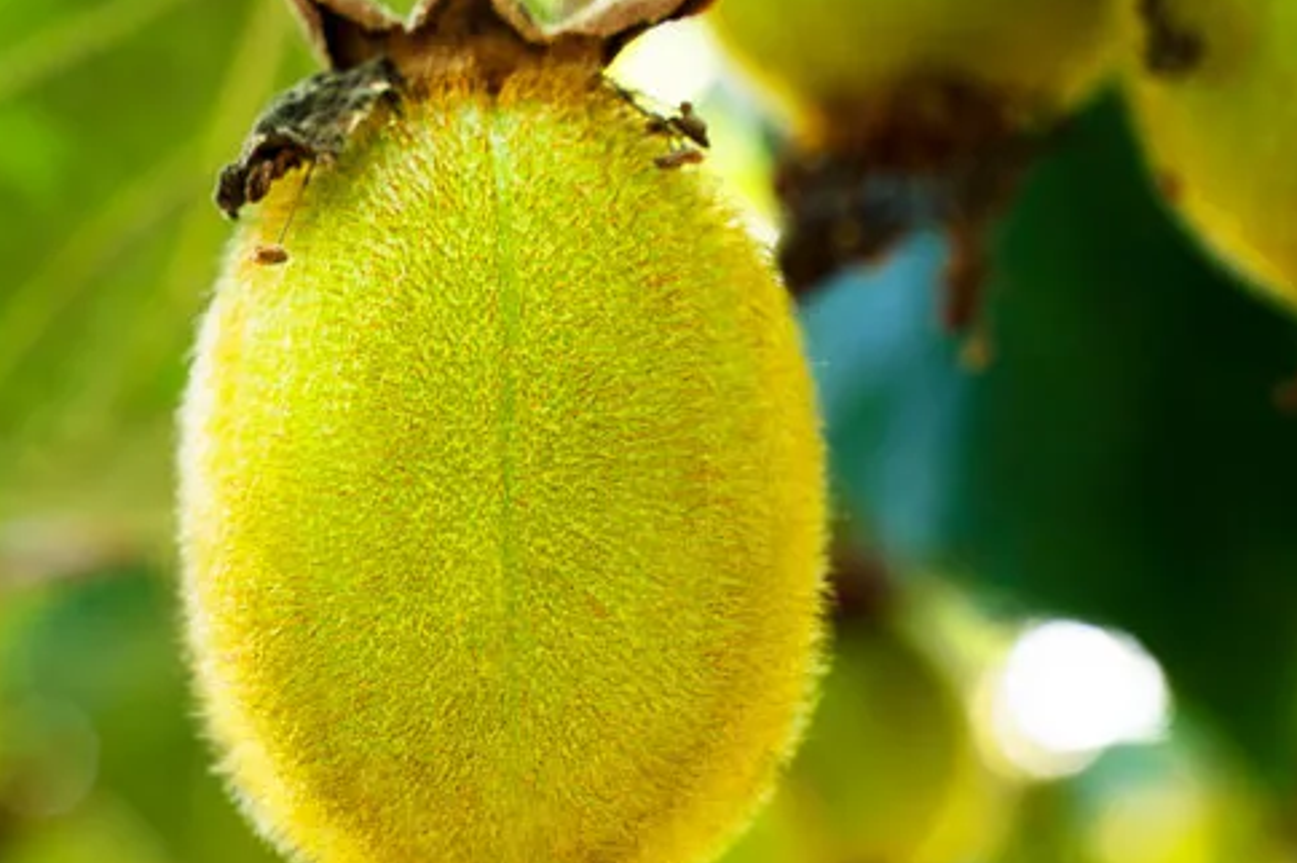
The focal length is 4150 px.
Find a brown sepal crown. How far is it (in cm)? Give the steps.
Position in the image: (475, 14)
Edges: (293, 9), (708, 4)
Size in the image = sqrt((708 - 293)^2 + (9 - 4)^2) = 415 px
Physical size ≈ 2.3 cm
Distance from the camera = focal length * physical size / size in the image = 4150 * 2.3 / 415 = 23.0 cm
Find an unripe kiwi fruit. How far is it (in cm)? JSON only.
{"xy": [494, 475], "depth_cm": 21.5}
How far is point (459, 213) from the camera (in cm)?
21.9
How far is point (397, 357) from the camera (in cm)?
21.7
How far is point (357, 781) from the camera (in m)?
0.22
